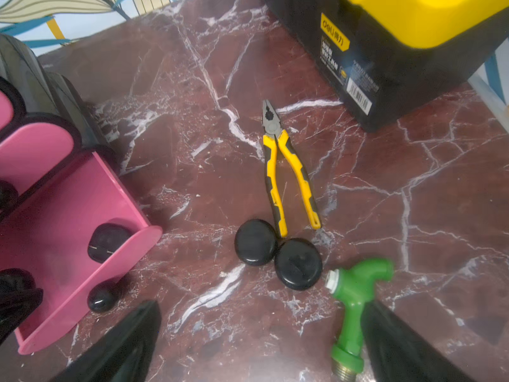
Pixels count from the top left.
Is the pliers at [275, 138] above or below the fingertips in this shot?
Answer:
Above.
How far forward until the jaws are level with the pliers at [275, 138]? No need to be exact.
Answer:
~21 centimeters.
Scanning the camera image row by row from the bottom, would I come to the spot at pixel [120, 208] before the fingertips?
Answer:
No.
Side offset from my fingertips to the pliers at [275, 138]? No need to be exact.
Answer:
Right by 2 centimeters.
